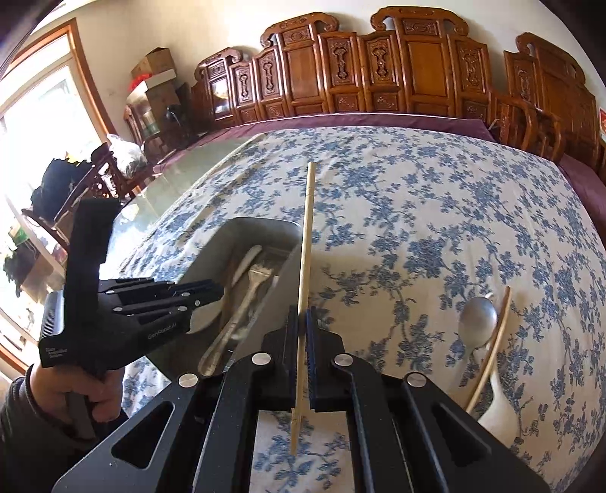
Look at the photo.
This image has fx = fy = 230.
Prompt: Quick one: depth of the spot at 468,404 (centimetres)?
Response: 13.3

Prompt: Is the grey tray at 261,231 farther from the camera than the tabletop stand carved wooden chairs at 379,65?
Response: No.

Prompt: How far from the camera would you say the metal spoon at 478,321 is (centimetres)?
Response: 17.3

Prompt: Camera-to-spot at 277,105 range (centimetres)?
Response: 126.3

